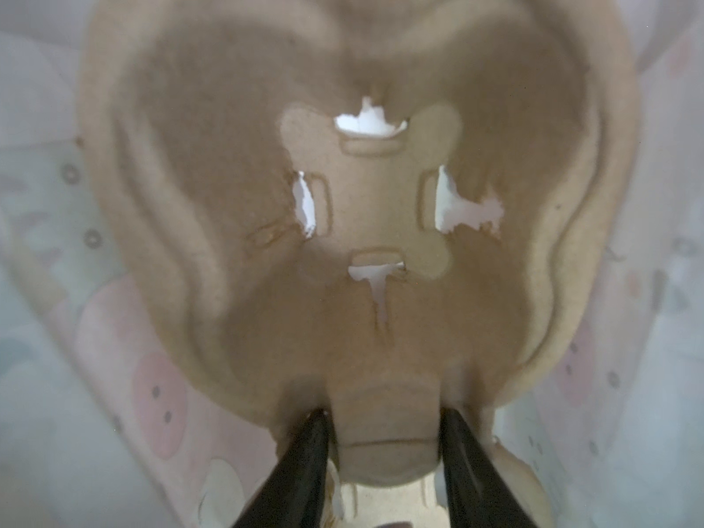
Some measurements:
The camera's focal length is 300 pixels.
the tan pulp cup carrier near (217, 86) horizontal offset from tool tip ... left by 4.1 cm
Own-frame vertical fingertip shift toward the tan pulp cup carrier near (217, 86) ... up
